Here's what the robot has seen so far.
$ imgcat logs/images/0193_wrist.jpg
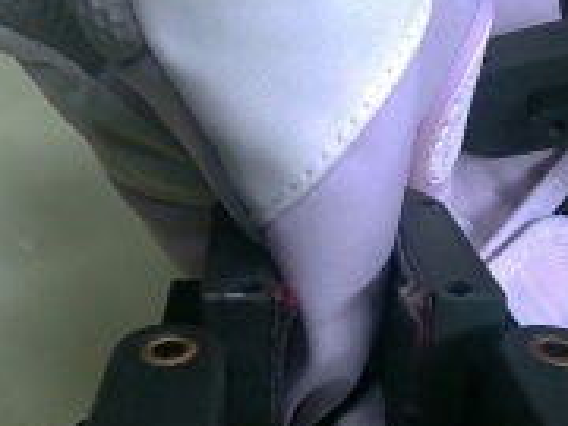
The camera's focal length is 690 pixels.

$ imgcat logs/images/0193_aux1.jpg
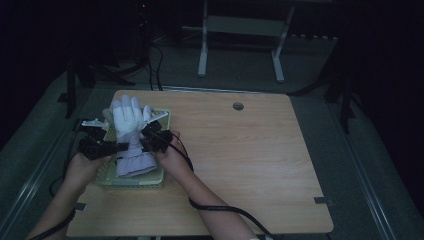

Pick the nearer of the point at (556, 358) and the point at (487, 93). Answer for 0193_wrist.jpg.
the point at (556, 358)
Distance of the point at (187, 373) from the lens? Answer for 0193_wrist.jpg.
0.066 m
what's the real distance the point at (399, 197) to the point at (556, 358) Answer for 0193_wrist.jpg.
0.027 m
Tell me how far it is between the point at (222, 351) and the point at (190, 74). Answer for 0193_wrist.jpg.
0.028 m
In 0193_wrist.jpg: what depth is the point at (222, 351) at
0.070 m
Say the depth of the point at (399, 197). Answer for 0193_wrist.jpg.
0.086 m
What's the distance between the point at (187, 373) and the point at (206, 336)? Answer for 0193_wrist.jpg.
0.007 m
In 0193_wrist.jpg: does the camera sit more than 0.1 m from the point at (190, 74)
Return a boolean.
false
